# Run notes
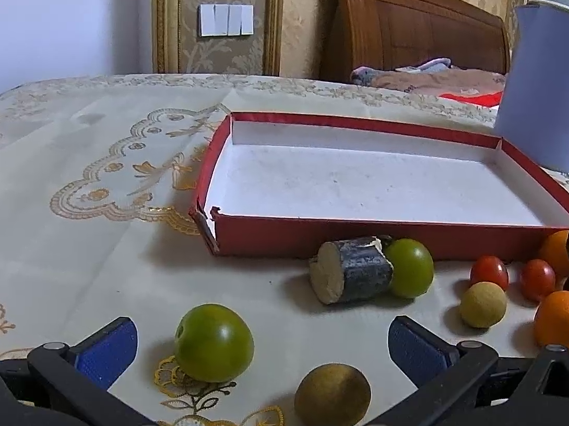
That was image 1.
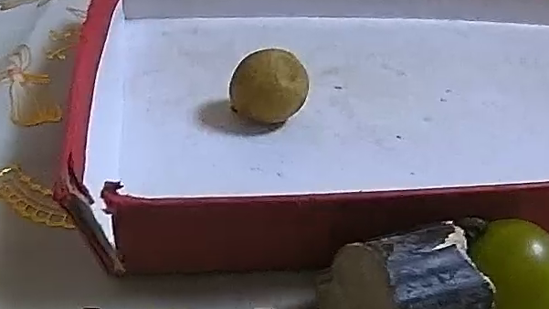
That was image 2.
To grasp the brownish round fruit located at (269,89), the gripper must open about 0.03 m.
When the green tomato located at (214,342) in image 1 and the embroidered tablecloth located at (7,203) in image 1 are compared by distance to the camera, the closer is the green tomato.
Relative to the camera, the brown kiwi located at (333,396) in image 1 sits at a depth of 0.14 m.
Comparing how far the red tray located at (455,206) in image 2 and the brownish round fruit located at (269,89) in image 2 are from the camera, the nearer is the red tray.
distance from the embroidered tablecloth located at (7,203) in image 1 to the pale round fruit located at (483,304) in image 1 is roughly 0.36 m
